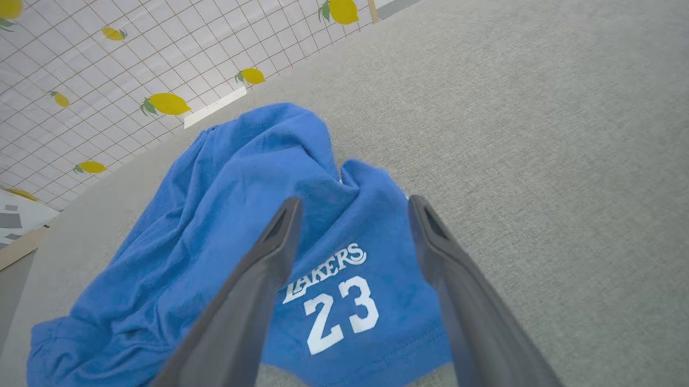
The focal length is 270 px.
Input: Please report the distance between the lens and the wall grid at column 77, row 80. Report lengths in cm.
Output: The distance from the camera to the wall grid at column 77, row 80 is 64.4 centimetres.
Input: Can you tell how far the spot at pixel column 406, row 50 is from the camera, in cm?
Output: The spot at pixel column 406, row 50 lies at roughly 29.5 centimetres from the camera.
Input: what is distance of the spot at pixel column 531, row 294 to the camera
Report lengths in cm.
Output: The range from the camera to the spot at pixel column 531, row 294 is 15.2 centimetres.
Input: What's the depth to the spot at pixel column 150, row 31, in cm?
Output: The spot at pixel column 150, row 31 appears at a camera distance of 63.5 centimetres.
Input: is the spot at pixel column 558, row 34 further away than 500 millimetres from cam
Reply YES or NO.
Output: NO
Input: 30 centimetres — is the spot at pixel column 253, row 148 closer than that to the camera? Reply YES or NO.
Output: YES
